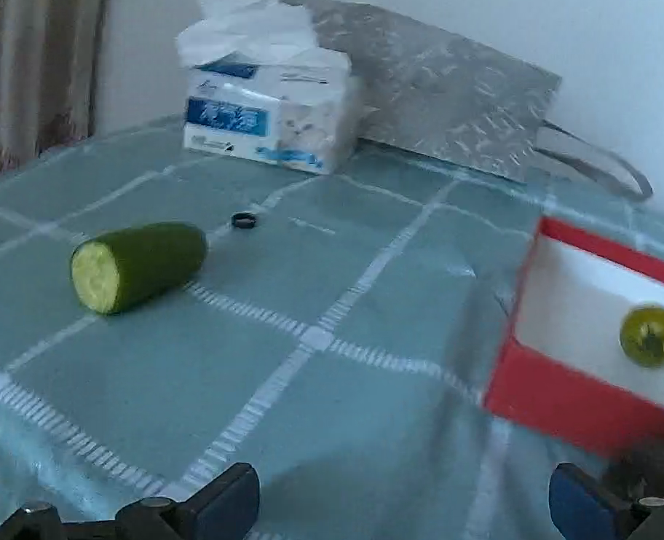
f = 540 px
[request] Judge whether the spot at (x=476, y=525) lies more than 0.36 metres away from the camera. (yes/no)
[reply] No.
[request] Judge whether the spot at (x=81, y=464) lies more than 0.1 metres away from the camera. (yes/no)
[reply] Yes.
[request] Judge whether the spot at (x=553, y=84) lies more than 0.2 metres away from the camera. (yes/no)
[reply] Yes.
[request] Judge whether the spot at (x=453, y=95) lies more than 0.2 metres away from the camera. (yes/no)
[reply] Yes.
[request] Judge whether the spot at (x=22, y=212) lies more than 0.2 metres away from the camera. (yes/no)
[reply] Yes.
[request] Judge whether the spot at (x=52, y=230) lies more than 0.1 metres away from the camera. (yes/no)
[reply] Yes.
